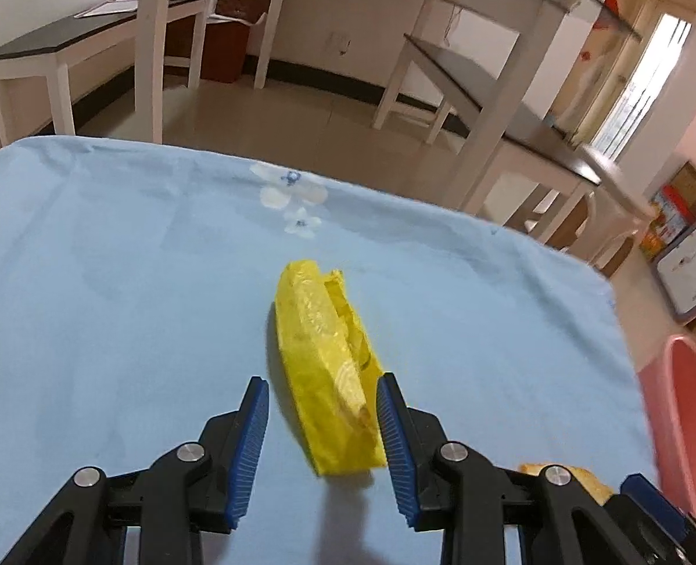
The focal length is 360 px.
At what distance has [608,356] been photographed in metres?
0.219

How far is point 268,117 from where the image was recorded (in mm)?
1275

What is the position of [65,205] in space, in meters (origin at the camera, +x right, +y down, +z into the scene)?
(-0.167, -0.048, 0.160)

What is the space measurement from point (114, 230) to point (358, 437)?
6.43 inches

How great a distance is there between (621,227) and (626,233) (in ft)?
0.137

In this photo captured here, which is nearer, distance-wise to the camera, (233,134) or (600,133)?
(233,134)

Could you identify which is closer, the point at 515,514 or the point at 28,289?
the point at 515,514

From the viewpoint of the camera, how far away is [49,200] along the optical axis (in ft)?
0.516

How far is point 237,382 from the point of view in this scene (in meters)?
0.144

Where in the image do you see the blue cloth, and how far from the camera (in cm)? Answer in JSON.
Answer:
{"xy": [89, 317], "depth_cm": 13.5}

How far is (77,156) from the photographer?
0.178m

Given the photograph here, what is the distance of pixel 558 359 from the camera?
0.689 feet

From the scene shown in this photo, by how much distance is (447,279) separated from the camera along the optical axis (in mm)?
221

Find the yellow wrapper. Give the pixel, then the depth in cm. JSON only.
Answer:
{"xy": [324, 352], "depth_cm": 13.9}

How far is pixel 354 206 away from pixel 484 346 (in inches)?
4.59

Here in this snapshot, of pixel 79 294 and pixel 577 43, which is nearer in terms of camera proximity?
pixel 79 294

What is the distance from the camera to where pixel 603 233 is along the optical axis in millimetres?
767

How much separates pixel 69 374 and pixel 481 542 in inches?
6.34

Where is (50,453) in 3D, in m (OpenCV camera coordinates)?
(-0.119, 0.069, 0.094)
